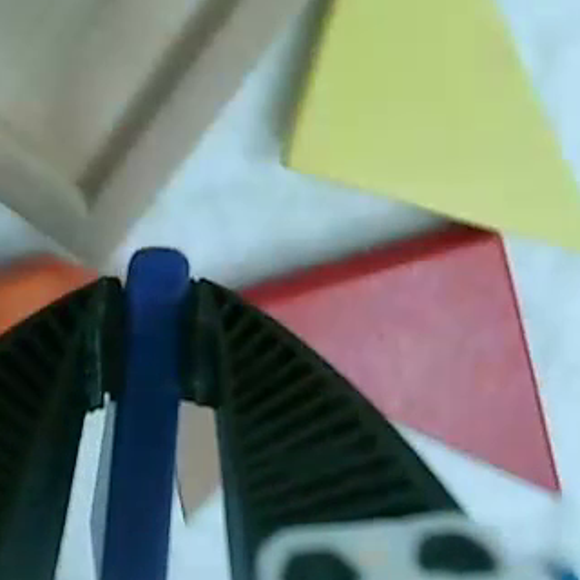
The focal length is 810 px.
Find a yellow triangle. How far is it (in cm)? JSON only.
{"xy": [419, 111], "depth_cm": 15.9}
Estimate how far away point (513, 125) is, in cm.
15.9
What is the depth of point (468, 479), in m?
0.199
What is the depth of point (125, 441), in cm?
12.8
